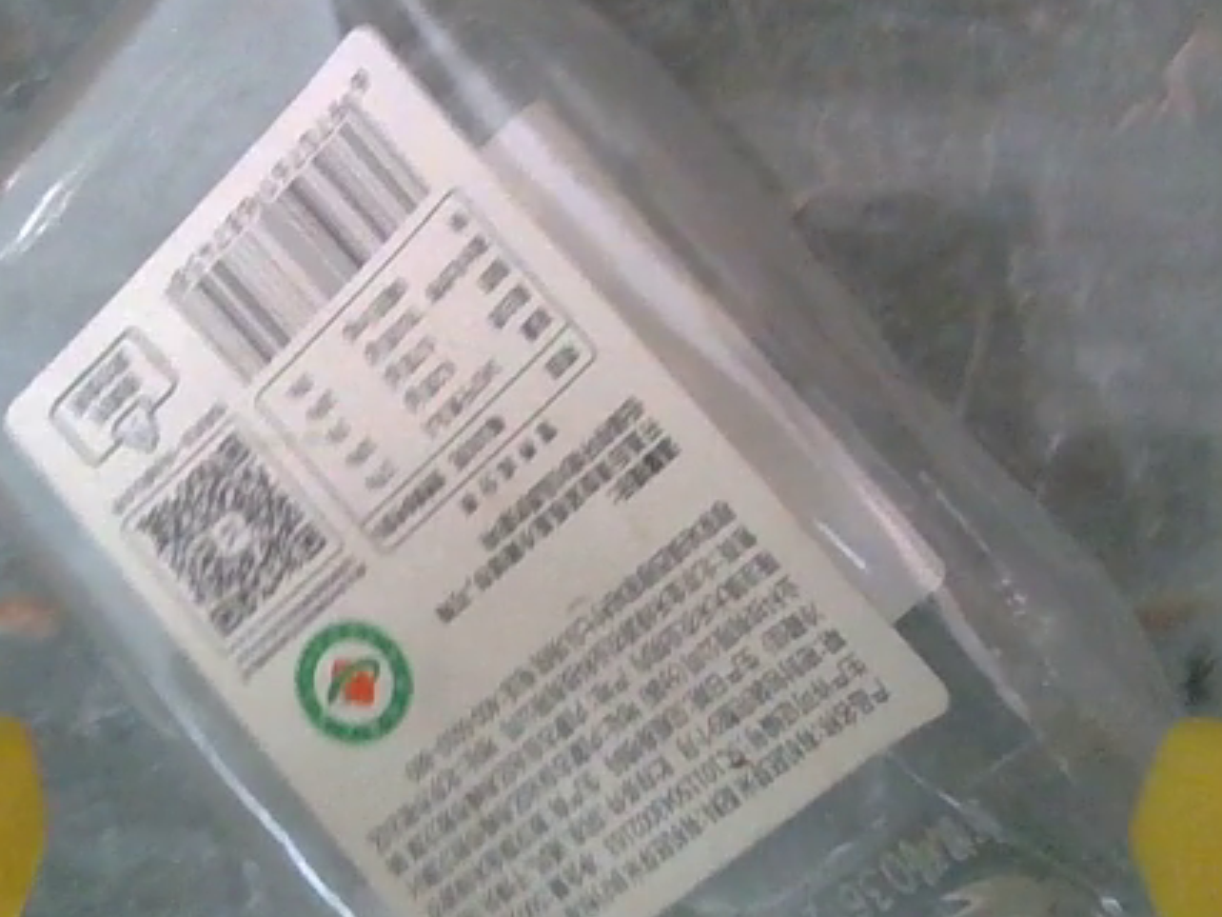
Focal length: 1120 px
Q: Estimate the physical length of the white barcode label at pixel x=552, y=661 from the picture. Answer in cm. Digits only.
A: 8.3
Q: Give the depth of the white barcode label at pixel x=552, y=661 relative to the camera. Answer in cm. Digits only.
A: 10.7
